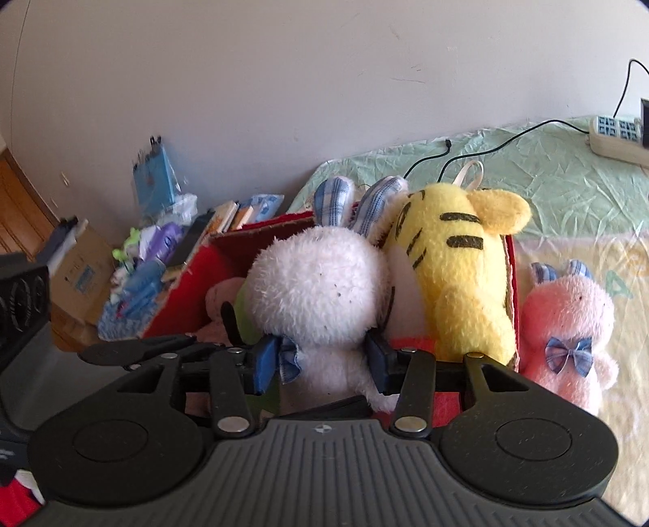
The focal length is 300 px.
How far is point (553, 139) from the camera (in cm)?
37.1
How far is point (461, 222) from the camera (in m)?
0.12
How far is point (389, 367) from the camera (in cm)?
9.5
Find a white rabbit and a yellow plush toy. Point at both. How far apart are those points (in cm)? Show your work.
White rabbit: pixel (319, 288), depth ≈ 12.3 cm
Yellow plush toy: pixel (445, 251), depth ≈ 11.6 cm
Difference across the image ≈ 5.3 cm
Depth difference = 12.3 - 11.6 = 0.7 cm
Distance = √(difference across the image² + depth difference²) = √(5.3² + 0.7²) = 5.3 cm
